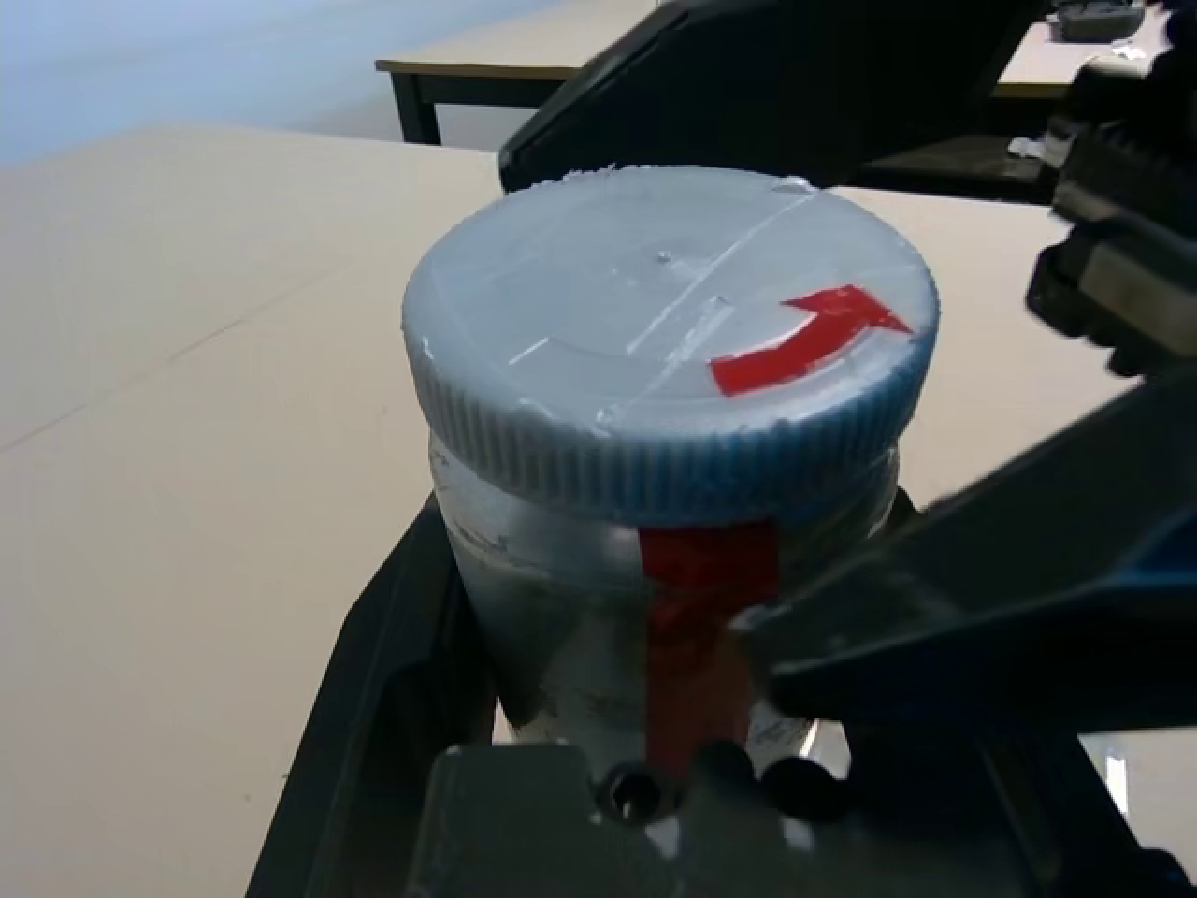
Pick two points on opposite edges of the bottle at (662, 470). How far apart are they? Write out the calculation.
Real span ≈ 4.7 cm
Opposite edges: (442, 510), (903, 428)
Span in the image = sqrt((903 - 442)^2 + (510 - 428)^2) = 468 px
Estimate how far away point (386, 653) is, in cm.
7.9
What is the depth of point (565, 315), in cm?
6.9
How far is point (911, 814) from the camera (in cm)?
6.0
